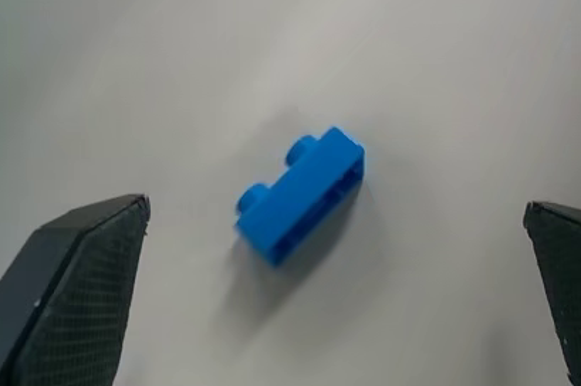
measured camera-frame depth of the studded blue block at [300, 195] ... 13 cm
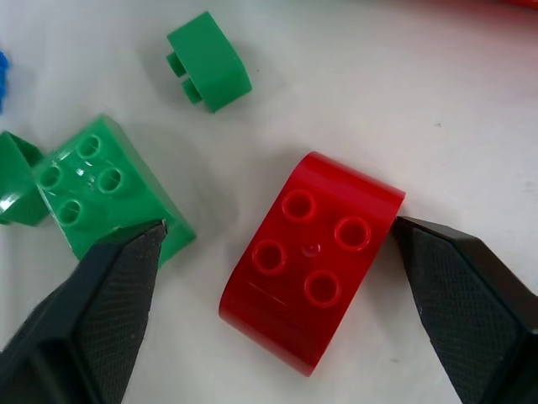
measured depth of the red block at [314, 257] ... 9 cm
